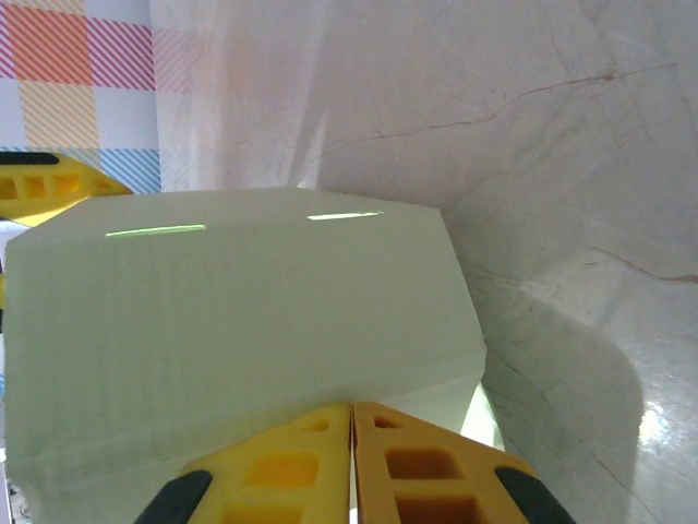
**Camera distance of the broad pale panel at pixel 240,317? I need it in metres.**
0.091 metres

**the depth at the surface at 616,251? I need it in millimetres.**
113 millimetres

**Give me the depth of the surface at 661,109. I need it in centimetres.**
10.0 centimetres

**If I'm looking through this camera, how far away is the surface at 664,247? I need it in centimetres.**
10.3 centimetres

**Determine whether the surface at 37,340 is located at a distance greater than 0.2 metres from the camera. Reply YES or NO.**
NO

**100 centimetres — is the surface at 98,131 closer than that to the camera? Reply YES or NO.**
YES

